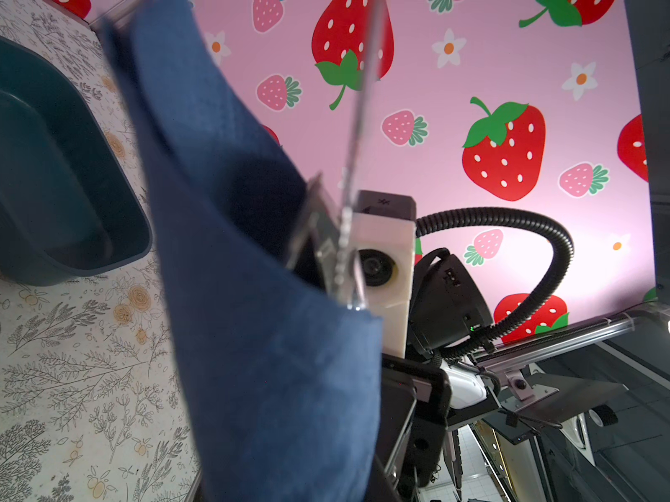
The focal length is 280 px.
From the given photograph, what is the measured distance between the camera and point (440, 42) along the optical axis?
592 millimetres

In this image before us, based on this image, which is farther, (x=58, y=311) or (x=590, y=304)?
(x=590, y=304)

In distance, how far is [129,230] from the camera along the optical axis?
0.370 meters

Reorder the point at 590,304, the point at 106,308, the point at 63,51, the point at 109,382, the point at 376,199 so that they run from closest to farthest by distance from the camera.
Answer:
the point at 376,199 → the point at 109,382 → the point at 106,308 → the point at 63,51 → the point at 590,304

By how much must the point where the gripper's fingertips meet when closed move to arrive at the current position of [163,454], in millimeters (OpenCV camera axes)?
(-216, 194, 247)

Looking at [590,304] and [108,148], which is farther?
[590,304]

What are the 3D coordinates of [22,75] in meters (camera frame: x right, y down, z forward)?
(-0.365, -0.192, 0.308)

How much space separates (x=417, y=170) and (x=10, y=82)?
2.141 ft

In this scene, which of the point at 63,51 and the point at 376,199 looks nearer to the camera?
the point at 376,199

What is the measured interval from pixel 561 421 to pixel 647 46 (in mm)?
665

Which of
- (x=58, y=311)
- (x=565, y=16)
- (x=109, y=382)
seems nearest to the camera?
(x=58, y=311)

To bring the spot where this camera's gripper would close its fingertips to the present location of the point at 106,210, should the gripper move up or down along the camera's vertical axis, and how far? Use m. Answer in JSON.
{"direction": "up", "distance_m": 0.108}

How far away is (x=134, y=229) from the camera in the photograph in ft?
1.215

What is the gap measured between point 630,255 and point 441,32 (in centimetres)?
61.6

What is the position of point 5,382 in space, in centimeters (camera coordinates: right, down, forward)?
(-29.3, 10.8, 21.9)

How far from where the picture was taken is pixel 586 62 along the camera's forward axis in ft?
1.944

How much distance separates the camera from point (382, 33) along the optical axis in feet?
1.933

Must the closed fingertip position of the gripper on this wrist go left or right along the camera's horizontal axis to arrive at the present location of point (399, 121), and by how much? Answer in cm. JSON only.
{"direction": "right", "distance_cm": 14.2}

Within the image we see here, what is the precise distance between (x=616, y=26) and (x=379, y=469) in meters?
0.834

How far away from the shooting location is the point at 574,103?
0.610 m

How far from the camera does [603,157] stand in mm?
632

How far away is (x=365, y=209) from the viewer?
120mm

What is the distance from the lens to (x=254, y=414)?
0.050m

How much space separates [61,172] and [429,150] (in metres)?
0.639

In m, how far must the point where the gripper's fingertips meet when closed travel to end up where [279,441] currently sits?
0.046

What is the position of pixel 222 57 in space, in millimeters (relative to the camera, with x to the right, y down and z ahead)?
(-246, -390, 606)

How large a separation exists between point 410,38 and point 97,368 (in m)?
0.733
